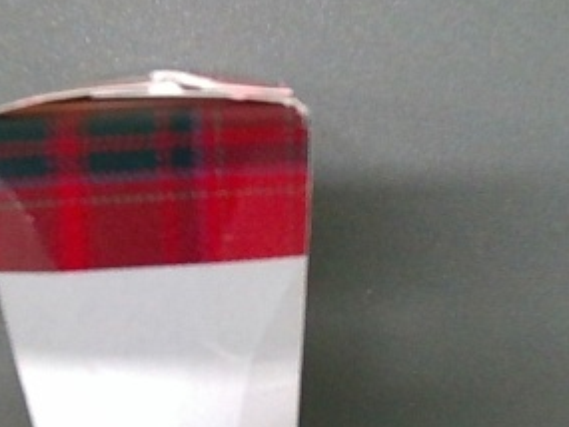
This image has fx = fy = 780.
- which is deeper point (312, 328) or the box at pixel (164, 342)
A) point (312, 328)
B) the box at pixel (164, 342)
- A
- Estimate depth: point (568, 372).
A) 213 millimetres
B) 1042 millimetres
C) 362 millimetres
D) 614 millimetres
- A
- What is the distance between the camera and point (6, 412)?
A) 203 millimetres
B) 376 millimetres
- A
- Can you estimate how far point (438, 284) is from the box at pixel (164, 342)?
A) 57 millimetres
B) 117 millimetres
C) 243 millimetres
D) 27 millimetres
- B
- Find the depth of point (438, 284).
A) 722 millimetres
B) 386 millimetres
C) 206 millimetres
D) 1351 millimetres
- C
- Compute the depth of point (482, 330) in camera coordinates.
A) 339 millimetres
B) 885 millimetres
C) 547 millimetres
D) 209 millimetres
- D
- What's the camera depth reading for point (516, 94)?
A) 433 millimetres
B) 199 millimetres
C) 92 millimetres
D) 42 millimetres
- B
